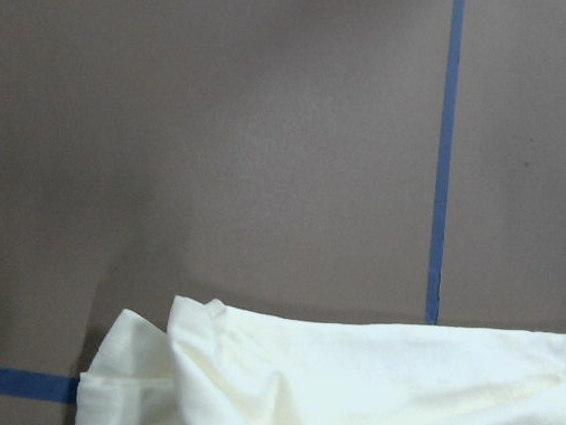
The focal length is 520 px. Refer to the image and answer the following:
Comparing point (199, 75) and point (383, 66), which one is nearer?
point (199, 75)

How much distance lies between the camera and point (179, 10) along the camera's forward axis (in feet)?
0.835

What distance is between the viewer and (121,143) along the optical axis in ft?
0.753

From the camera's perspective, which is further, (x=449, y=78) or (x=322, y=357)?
(x=449, y=78)

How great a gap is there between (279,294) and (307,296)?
16 mm

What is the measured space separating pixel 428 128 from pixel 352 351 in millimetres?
147

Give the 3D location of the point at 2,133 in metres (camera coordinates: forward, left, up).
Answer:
(0.206, 0.114, 0.032)

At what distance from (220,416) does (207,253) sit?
0.245 ft

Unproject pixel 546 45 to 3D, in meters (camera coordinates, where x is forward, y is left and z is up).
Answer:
(0.399, -0.198, 0.126)

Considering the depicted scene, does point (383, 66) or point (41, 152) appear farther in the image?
point (383, 66)

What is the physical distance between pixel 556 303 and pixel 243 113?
0.248m

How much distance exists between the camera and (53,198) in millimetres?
212

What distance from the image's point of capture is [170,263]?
0.232 meters

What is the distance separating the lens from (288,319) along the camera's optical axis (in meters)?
0.257

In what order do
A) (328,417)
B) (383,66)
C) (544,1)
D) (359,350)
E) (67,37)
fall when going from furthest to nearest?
(544,1), (383,66), (359,350), (328,417), (67,37)

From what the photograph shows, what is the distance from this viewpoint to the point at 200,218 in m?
0.242

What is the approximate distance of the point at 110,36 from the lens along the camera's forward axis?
0.771 feet

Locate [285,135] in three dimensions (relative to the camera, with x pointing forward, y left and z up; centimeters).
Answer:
(27.3, -0.1, 4.0)

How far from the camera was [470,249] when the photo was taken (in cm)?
32.5

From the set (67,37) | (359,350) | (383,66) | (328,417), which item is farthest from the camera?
(383,66)

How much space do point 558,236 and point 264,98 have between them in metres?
0.235

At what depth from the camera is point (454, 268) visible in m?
0.317

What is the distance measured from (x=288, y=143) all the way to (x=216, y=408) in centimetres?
13.7
